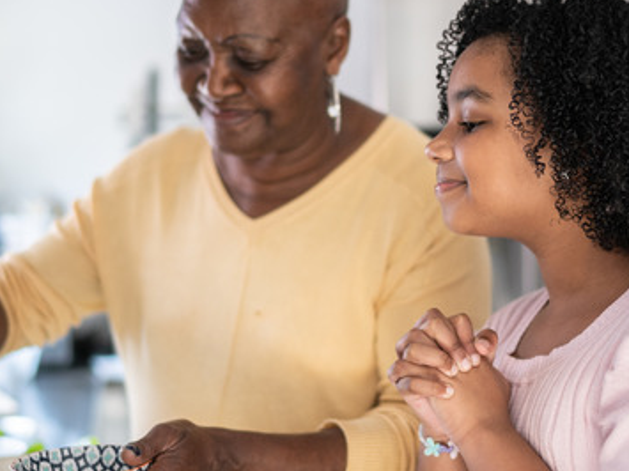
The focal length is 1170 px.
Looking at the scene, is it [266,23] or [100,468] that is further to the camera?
[266,23]

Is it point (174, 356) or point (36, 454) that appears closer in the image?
point (36, 454)

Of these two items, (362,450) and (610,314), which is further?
(362,450)

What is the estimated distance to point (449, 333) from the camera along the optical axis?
3.56 ft

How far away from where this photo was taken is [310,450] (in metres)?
1.32

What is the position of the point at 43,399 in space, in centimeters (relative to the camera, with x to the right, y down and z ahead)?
(-75, 45, 318)

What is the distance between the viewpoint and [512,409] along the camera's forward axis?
1170 mm

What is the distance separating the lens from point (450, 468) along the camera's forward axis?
3.99 ft

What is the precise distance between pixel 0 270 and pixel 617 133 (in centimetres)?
96

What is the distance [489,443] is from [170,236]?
69cm

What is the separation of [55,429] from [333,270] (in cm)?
136

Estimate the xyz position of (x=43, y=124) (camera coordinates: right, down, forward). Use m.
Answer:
(-0.95, -0.39, 4.09)

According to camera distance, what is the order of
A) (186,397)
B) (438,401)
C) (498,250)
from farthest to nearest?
(498,250)
(186,397)
(438,401)

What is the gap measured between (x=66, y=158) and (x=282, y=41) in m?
2.79

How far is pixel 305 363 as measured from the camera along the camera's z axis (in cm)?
151

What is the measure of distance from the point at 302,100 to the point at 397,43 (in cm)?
187

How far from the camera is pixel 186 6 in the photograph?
1.48 metres

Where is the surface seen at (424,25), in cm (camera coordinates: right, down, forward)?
(31, -58, 328)

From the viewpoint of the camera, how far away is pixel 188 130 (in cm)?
173

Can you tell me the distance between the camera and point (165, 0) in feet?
13.6

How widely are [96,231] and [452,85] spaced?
2.26ft

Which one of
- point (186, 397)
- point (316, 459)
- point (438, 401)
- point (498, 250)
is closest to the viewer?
point (438, 401)

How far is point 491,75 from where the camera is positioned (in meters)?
1.16
